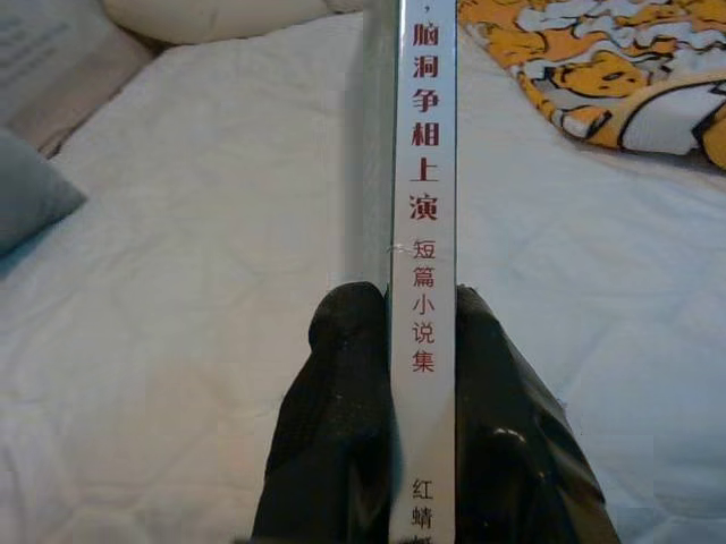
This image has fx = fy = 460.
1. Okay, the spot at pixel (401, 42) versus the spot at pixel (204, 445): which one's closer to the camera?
The spot at pixel (401, 42)
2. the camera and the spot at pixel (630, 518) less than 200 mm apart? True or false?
False
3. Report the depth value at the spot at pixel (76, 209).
602 mm
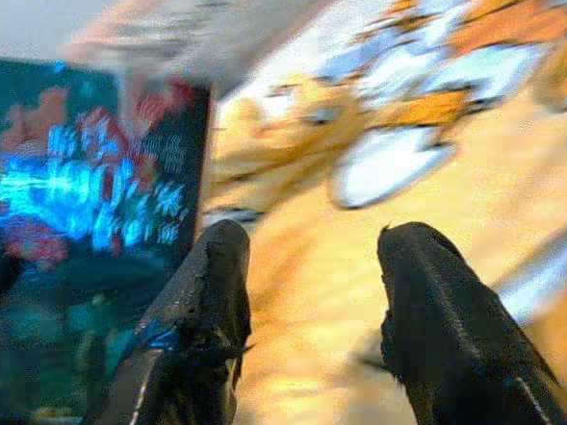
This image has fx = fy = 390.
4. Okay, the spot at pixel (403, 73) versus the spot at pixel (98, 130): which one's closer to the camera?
The spot at pixel (98, 130)
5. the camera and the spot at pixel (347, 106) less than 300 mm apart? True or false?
False
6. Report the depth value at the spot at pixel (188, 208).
220 mm
